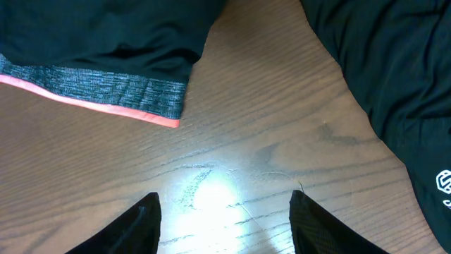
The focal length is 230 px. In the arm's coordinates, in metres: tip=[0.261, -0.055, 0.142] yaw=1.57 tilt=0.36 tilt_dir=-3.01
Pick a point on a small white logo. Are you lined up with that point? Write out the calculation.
Small white logo: pixel (444, 176)
Where the gripper would land: (230, 147)
Error right in the image ≈ 0.214 m
Error up in the image ≈ -0.025 m
Image right, in the arm's axes = (cos(yaw), sin(yaw)) = (cos(1.57), sin(1.57)) = (0.001, 1.000)
Image up, in the arm's axes = (-sin(yaw), cos(yaw)) = (-1.000, 0.001)
Move = error right · image right + error up · image up = 0.214 · (0.001, 1.000) + (-0.025) · (-1.000, 0.001) = (0.025, 0.214) m
Goal = tip + move = (0.261, -0.055) + (0.025, 0.214) = (0.286, 0.159) m
Length of the move = √(0.025² + 0.214²) = 0.215 m
Lined up (within 0.02 m)? 0.215 ≥ 0.02, so no
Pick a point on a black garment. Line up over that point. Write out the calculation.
Black garment: pixel (384, 37)
Where the gripper would land: (230, 147)
Error right in the image ≈ 0.150 m
Error up in the image ≈ 0.112 m
Image right, in the arm's axes = (cos(yaw), sin(yaw)) = (cos(1.57), sin(1.57)) = (0.001, 1.000)
Image up, in the arm's axes = (-sin(yaw), cos(yaw)) = (-1.000, 0.001)
Move = error right · image right + error up · image up = 0.150 · (0.001, 1.000) + 0.112 · (-1.000, 0.001) = (-0.112, 0.150) m
Goal = tip + move = (0.261, -0.055) + (-0.112, 0.150) = (0.149, 0.095) m
Length of the move = √((-0.112)² + 0.150²) = 0.187 m
Lined up before the move (within 0.02 m)? 0.187 ≥ 0.02, so no
